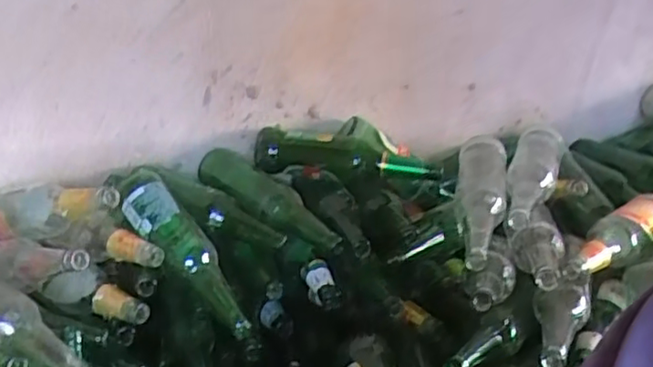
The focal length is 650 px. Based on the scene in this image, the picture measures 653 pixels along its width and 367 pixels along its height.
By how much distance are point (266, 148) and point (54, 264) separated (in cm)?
32.5

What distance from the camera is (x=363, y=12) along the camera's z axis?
97.8 centimetres

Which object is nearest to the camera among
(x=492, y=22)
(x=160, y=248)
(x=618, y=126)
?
(x=160, y=248)

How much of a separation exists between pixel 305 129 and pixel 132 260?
1.051 feet

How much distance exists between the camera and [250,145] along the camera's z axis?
39.53 inches

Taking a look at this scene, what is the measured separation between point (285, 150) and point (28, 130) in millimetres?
349

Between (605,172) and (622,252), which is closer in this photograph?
(622,252)

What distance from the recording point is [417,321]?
0.880m

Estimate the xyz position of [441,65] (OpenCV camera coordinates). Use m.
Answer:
(0.179, -0.183, 1.010)

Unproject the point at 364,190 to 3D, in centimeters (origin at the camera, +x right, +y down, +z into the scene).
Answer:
(5.7, 1.0, 99.1)

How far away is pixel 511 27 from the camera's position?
1022mm

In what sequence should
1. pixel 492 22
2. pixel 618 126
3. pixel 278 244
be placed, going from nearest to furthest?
1. pixel 278 244
2. pixel 492 22
3. pixel 618 126

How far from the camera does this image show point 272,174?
0.948 m

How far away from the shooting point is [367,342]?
0.811 meters

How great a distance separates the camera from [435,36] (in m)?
0.967

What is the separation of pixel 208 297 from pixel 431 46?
493 millimetres

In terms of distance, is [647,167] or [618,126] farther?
[618,126]

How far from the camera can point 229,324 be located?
784 millimetres

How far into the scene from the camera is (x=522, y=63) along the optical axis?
3.481 feet

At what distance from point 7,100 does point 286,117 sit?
374 millimetres

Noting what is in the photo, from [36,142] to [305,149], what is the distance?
369 mm

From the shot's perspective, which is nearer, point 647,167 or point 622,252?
point 622,252

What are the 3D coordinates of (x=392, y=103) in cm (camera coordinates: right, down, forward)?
(10.7, -12.9, 105.7)
